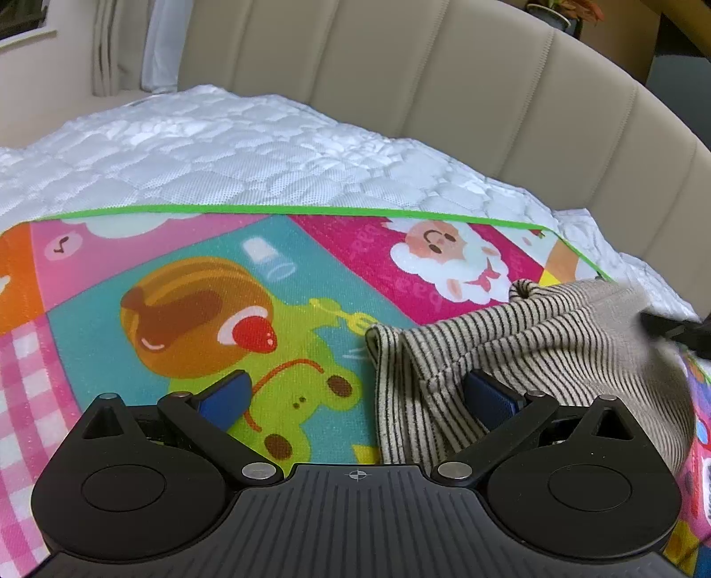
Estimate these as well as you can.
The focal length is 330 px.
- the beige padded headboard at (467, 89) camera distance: 18 inches
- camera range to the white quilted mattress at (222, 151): 13 inches
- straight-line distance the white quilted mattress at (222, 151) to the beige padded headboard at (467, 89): 16 inches
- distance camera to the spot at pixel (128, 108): 16 inches
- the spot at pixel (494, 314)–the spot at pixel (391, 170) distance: 13 inches
